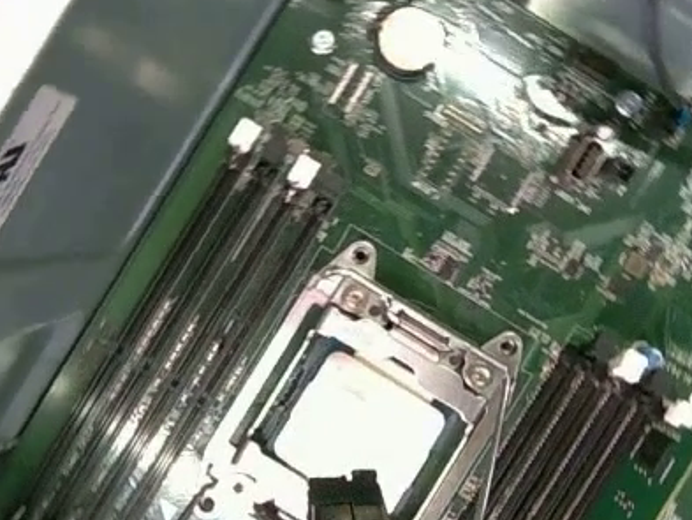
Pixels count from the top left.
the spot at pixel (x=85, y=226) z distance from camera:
17 centimetres.
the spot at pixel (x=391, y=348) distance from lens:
22 centimetres.
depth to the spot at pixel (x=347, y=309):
22 centimetres.
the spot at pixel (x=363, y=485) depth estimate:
15 centimetres.
